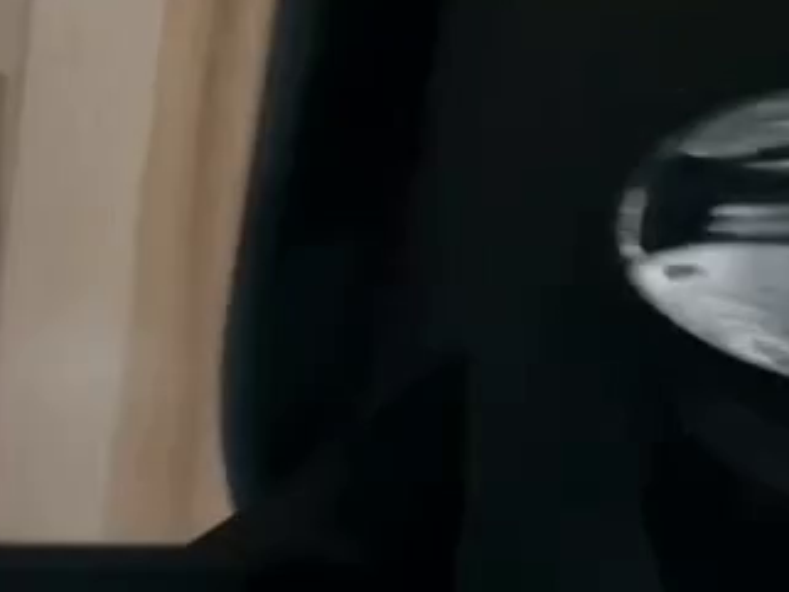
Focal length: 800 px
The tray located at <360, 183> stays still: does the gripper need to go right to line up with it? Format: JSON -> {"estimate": false}
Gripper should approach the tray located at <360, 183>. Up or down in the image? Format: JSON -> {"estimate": "up"}
